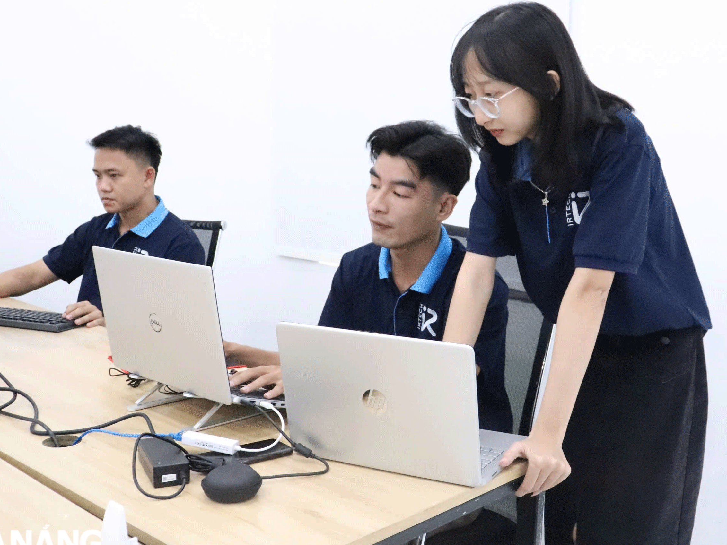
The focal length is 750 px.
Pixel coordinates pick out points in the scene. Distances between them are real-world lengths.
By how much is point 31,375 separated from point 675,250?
1.34m

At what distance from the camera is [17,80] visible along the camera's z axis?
3019mm

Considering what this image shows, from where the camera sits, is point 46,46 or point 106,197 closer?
point 106,197

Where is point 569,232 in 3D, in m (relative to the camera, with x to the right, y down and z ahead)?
(0.36, -0.07, 1.32)

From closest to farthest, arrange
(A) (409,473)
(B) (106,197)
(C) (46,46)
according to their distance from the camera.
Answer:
(A) (409,473)
(B) (106,197)
(C) (46,46)

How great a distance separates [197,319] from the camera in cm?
128

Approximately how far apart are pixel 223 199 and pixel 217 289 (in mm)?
461

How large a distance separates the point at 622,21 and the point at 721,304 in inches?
31.8

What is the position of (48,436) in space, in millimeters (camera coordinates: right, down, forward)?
(-537, 279, 1275)

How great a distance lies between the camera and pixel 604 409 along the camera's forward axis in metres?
1.40

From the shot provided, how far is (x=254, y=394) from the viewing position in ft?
4.57

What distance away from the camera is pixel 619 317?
1304 mm

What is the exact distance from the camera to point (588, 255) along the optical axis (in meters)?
1.19

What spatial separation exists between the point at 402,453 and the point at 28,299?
2.70 meters

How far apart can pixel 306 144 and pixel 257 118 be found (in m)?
0.37

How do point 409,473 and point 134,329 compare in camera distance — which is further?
point 134,329

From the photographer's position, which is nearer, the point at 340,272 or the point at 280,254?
the point at 340,272

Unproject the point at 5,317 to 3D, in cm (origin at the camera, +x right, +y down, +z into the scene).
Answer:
(-100, 13, 210)

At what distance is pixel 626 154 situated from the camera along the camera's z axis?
120cm

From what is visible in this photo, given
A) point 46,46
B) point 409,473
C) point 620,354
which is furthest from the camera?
point 46,46

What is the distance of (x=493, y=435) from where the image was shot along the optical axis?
1.30 metres

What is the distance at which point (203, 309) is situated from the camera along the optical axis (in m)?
1.27

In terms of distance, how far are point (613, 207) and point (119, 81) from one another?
8.57ft
